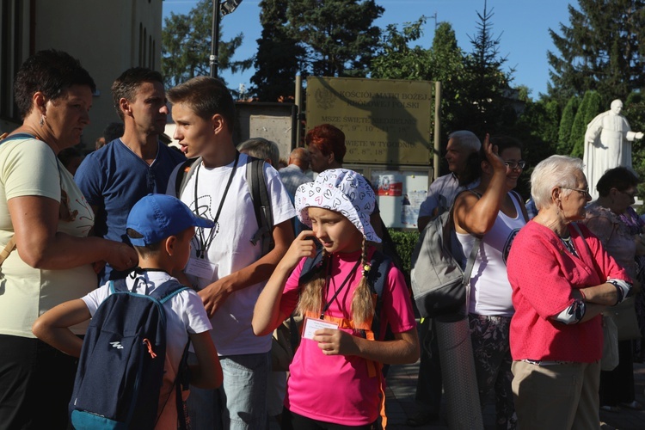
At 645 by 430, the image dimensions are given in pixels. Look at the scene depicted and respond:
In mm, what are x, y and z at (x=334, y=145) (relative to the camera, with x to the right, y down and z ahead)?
(94, -560, 5984)

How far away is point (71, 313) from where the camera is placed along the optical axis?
8.64 ft

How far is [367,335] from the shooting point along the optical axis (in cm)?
288

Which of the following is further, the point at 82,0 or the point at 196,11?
the point at 196,11

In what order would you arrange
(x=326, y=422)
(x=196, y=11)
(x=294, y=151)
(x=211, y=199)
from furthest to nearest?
(x=196, y=11)
(x=294, y=151)
(x=211, y=199)
(x=326, y=422)

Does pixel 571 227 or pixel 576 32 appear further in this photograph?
pixel 576 32

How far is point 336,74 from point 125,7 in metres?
27.1

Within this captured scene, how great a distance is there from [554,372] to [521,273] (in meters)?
0.53

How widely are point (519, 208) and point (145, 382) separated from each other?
294cm

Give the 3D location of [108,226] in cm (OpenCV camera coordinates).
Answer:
(-106, 6, 365)

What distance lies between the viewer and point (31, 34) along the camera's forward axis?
16.6m

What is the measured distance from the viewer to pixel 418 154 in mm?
12727

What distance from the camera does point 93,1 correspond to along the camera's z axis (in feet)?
61.6

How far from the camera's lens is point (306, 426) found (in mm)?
2928

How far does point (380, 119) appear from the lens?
1289 centimetres

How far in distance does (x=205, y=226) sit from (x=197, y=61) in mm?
58538

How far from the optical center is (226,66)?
56.2 m

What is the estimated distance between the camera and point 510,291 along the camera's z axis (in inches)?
171

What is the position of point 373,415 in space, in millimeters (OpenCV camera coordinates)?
(201, 789, 2906)

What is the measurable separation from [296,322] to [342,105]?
8.63m

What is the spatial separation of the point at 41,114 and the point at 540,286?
2432mm

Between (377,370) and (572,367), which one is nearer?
(377,370)

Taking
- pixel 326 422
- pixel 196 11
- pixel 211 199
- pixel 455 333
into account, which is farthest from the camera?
pixel 196 11
